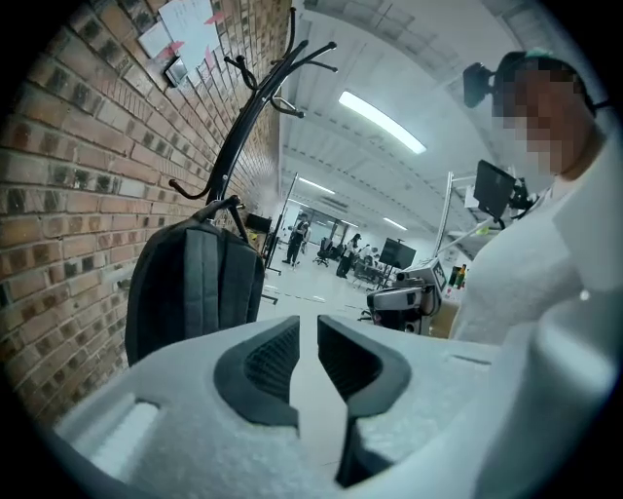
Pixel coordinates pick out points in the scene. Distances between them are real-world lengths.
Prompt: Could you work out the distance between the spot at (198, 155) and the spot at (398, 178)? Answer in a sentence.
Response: The vector from the spot at (198, 155) to the spot at (398, 178) has a length of 3.57 m.

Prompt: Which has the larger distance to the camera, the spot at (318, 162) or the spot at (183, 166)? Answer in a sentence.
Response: Of the spot at (318, 162) and the spot at (183, 166), the more distant from the viewpoint is the spot at (318, 162).

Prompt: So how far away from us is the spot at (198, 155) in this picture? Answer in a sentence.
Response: Judging by eye, the spot at (198, 155) is 0.59 m from the camera.

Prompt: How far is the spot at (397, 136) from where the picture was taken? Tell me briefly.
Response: The spot at (397, 136) sits 1.31 m from the camera.

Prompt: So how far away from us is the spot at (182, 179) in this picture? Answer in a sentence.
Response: Along the camera's viewing axis, the spot at (182, 179) is 0.55 m out.

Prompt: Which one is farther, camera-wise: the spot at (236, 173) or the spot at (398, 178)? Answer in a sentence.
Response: Comparing the spot at (236, 173) with the spot at (398, 178), the object at greater depth is the spot at (398, 178).

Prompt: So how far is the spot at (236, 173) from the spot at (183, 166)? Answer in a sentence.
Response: Measured point to point, the spot at (236, 173) and the spot at (183, 166) are 0.73 m apart.

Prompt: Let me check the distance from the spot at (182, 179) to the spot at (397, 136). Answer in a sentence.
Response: Between the spot at (182, 179) and the spot at (397, 136), the distance is 2.04 m.

